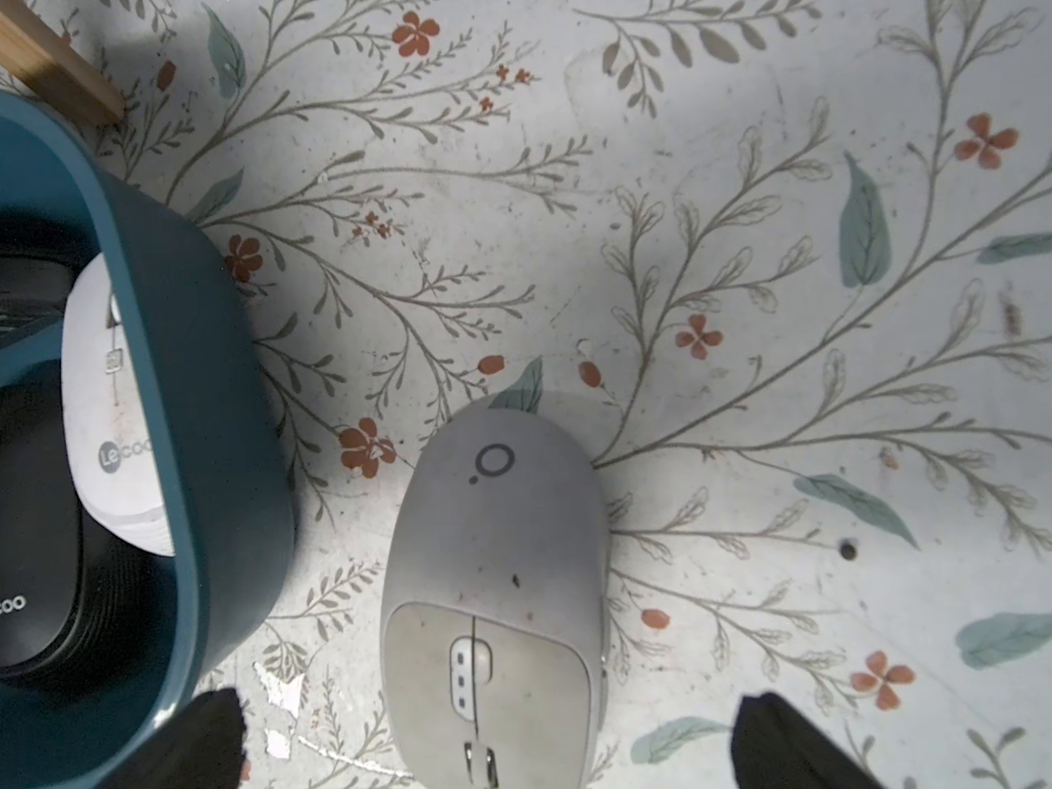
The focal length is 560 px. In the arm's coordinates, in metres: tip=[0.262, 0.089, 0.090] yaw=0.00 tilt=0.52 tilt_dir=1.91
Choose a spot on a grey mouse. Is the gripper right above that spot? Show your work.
Grey mouse: at (493, 629)
Where the gripper would land: (532, 629)
Gap right in the image ~ -0.010 m
Gap up in the image ~ 0.000 m
Image right, in the arm's axes = (cos(yaw), sin(yaw)) = (cos(0.00), sin(0.00)) = (1.000, 0.000)
Image up, in the arm's axes = (-sin(yaw), cos(yaw)) = (0.000, 1.000)
Move = gap right * image right + gap up * image up = -0.010 * (1.000, 0.000) + 0.000 * (0.000, 1.000) = (-0.010, 0.000) m
Target = tip + move = (0.262, 0.089) + (-0.010, 0.000) = (0.252, 0.089) m
Distance to move = sqrt((-0.010)**2 + 0.000**2) = 0.010 m
Lined up (within 0.02 m)? 0.010 < 0.02, so yes
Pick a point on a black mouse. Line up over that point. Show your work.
Black mouse: at (42, 576)
Where the gripper would land: (532, 629)
Gap right in the image ~ -0.154 m
Gap up in the image ~ 0.002 m
Image right, in the arm's axes = (cos(yaw), sin(yaw)) = (cos(0.00), sin(0.00)) = (1.000, 0.000)
Image up, in the arm's axes = (-sin(yaw), cos(yaw)) = (0.000, 1.000)
Move = gap right * image right + gap up * image up = -0.154 * (1.000, 0.000) + 0.002 * (0.000, 1.000) = (-0.154, 0.002) m
Target = tip + move = (0.262, 0.089) + (-0.154, 0.002) = (0.108, 0.091) m
Distance to move = sqrt((-0.154)**2 + 0.002**2) = 0.154 m
Already lined up (within 0.02 m)? 0.154 >= 0.02, so no
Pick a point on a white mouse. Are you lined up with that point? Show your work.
White mouse: at (103, 417)
Where the gripper would land: (532, 629)
Gap right in the image ~ -0.129 m
Gap up in the image ~ 0.048 m
Image right, in the arm's axes = (cos(yaw), sin(yaw)) = (cos(0.00), sin(0.00)) = (1.000, 0.000)
Image up, in the arm's axes = (-sin(yaw), cos(yaw)) = (0.000, 1.000)
Move = gap right * image right + gap up * image up = -0.129 * (1.000, 0.000) + 0.048 * (0.000, 1.000) = (-0.129, 0.048) m
Target = tip + move = (0.262, 0.089) + (-0.129, 0.048) = (0.133, 0.137) m
Distance to move = sqrt((-0.129)**2 + 0.048**2) = 0.138 m
Lined up (within 0.02 m)? 0.138 >= 0.02, so no
